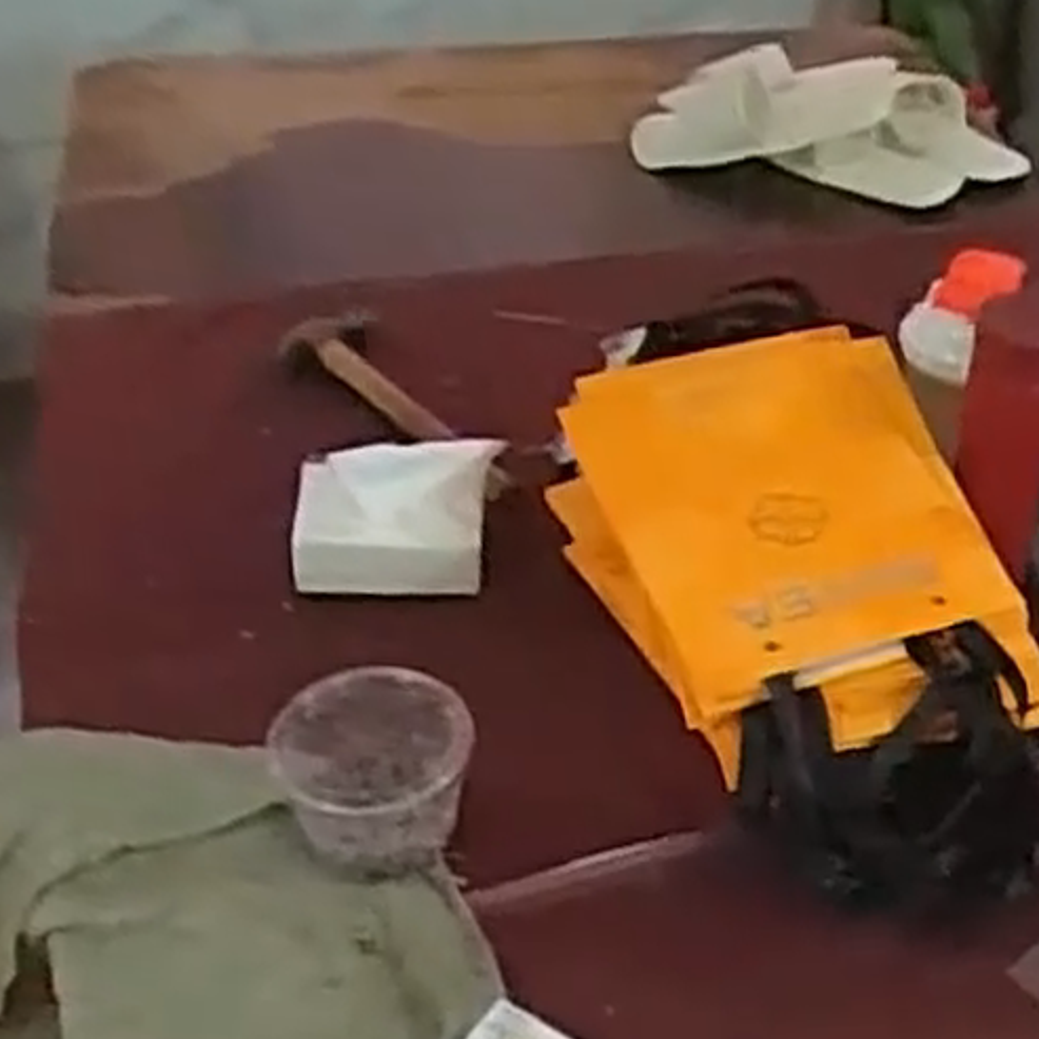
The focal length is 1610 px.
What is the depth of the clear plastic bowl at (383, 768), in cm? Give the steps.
Edges: (263, 744), (475, 744)
Actual size ≈ 12.4 cm
Size in pixels = 475 − 263 = 212 px
Depth = focal length × actual size / size in pixels = 1610 × 12.4 / 212 = 94.2 cm
